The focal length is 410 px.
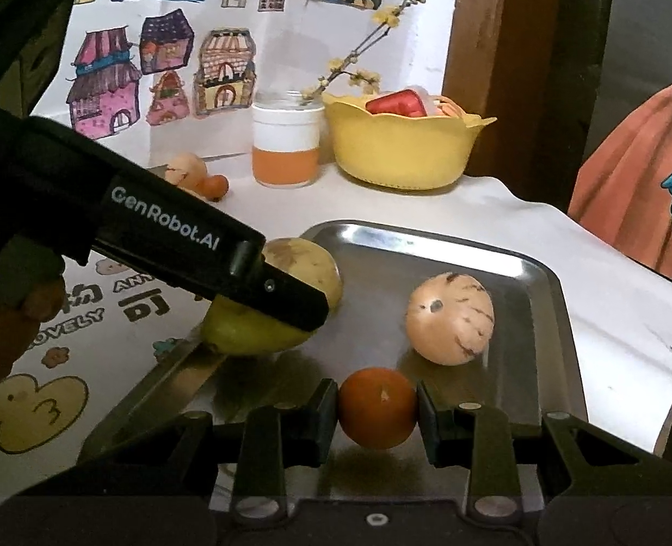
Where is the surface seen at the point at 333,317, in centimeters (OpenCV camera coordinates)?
(-0.1, 2.8, 25.6)

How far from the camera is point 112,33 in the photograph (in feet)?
0.996

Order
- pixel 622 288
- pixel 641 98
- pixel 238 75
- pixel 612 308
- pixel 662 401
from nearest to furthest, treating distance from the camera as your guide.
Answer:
1. pixel 662 401
2. pixel 612 308
3. pixel 622 288
4. pixel 238 75
5. pixel 641 98

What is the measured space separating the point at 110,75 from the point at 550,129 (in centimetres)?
71.3

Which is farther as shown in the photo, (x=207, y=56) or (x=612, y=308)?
(x=207, y=56)

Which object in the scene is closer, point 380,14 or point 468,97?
point 380,14

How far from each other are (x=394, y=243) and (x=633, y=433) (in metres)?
0.238

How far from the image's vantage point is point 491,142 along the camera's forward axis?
22.97 inches

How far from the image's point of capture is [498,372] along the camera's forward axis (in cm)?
21.3

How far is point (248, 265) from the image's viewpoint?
0.117 metres

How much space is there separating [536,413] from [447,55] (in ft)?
1.800

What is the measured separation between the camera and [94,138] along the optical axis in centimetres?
34.9

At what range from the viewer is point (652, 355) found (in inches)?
9.12

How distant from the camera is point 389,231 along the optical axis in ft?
1.138

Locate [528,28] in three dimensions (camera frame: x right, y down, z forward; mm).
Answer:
(295, -401, 514)

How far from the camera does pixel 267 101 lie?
0.433 m

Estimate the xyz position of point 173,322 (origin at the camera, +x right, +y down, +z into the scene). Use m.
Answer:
(-0.102, 0.030, 0.239)

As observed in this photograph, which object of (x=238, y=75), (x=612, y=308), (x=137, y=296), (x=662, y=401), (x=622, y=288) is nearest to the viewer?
(x=662, y=401)

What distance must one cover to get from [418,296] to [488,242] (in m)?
0.200

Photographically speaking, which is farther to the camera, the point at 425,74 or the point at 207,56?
the point at 425,74

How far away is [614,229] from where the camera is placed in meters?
0.623

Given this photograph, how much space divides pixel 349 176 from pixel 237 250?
1.423 ft

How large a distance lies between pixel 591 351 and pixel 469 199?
0.300 metres
